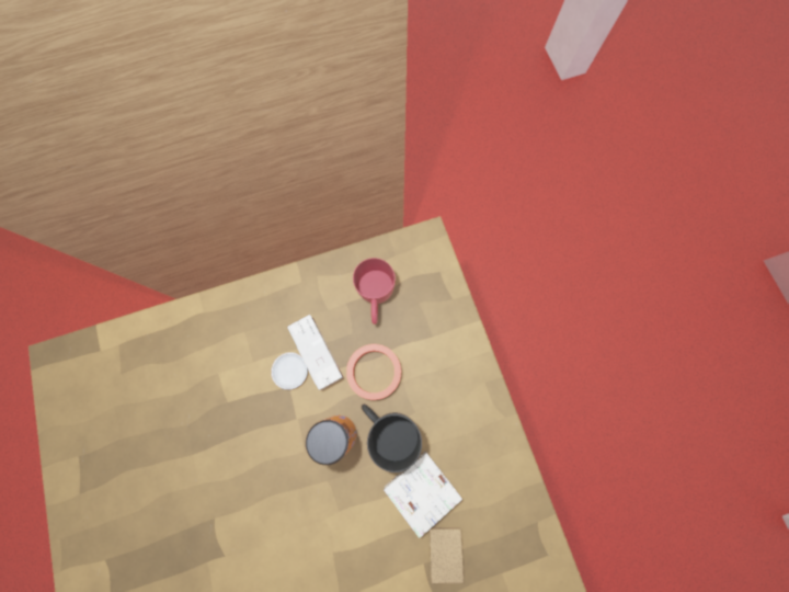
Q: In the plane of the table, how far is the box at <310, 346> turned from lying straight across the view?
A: 61 deg.
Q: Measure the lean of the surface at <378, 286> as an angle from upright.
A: 90 deg.
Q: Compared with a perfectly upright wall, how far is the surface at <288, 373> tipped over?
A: 90 deg.
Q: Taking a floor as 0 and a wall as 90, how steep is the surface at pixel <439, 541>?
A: 0 deg.
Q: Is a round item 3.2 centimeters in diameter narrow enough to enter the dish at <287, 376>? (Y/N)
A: Y.
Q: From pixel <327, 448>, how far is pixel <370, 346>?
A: 19.8 centimeters.
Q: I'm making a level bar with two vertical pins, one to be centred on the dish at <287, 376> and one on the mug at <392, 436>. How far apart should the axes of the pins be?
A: 22.6 centimeters.
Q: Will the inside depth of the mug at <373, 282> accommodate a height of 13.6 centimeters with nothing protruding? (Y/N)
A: N.
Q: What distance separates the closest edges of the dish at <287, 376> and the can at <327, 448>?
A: 7.9 centimeters.
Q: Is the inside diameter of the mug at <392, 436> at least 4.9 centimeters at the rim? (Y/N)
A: Y.
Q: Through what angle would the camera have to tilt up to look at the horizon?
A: 76 deg.
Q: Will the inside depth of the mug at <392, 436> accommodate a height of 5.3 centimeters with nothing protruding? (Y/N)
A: Y.
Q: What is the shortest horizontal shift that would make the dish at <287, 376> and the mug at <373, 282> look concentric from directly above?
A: 22.5 centimeters.
